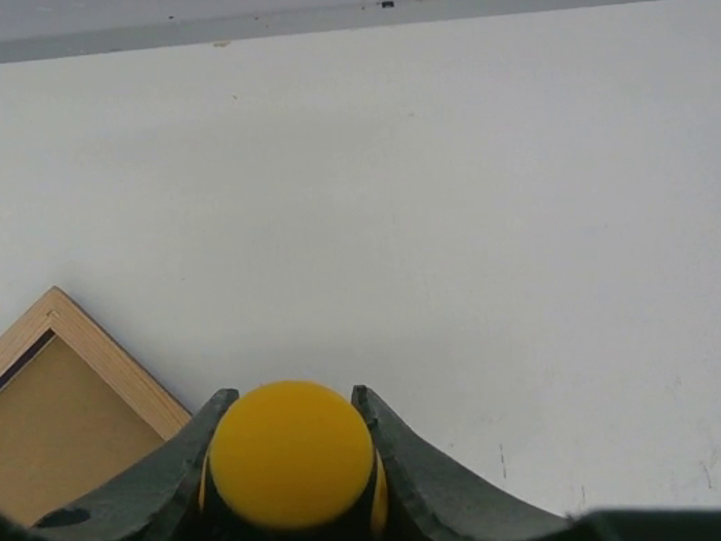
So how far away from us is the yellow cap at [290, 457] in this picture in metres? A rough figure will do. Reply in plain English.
In this image, the depth of the yellow cap at [290, 457] is roughly 0.09m.
